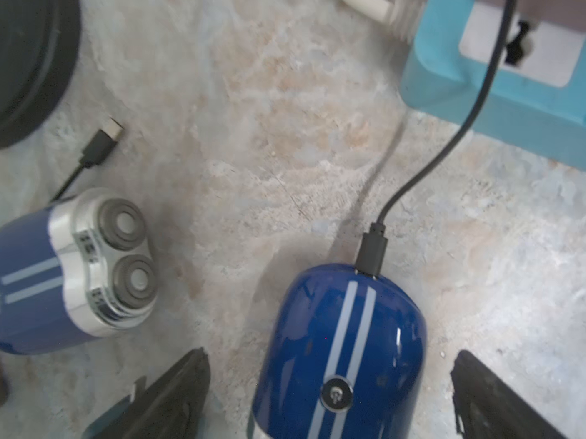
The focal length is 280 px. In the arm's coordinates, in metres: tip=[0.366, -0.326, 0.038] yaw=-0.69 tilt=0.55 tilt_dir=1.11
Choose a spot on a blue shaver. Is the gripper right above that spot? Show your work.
Blue shaver: pixel (345, 328)
Going straight down, the gripper lands at: (330, 360)
Gap right in the image ~ 0.006 m
Gap up in the image ~ 0.014 m
Image right, in the arm's axes = (cos(yaw), sin(yaw)) = (cos(-0.69), sin(-0.69)) = (0.771, -0.637)
Image up, in the arm's axes = (-sin(yaw), cos(yaw)) = (0.637, 0.771)
Move = gap right * image right + gap up * image up = 0.006 * (0.771, -0.637) + 0.014 * (0.637, 0.771) = (0.014, 0.007) m
Goal = tip + move = (0.366, -0.326) + (0.014, 0.007) = (0.380, -0.319) m
Length of the move = sqrt(0.014**2 + 0.007**2) = 0.016 m
Lined up (within 0.02 m)? 0.016 < 0.02, so yes
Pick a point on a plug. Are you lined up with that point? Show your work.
Plug: pixel (371, 251)
Going straight down, the gripper lands at: (330, 360)
Gap right in the image ~ 0.015 m
Gap up in the image ~ 0.034 m
Image right, in the arm's axes = (cos(yaw), sin(yaw)) = (cos(-0.69), sin(-0.69)) = (0.771, -0.637)
Image up, in the arm's axes = (-sin(yaw), cos(yaw)) = (0.637, 0.771)
Move = gap right * image right + gap up * image up = 0.015 * (0.771, -0.637) + 0.034 * (0.637, 0.771) = (0.033, 0.017) m
Goal = tip + move = (0.366, -0.326) + (0.033, 0.017) = (0.399, -0.309) m
Length of the move = sqrt(0.033**2 + 0.017**2) = 0.037 m
Lined up (within 0.02 m)? 0.037 >= 0.02, so no
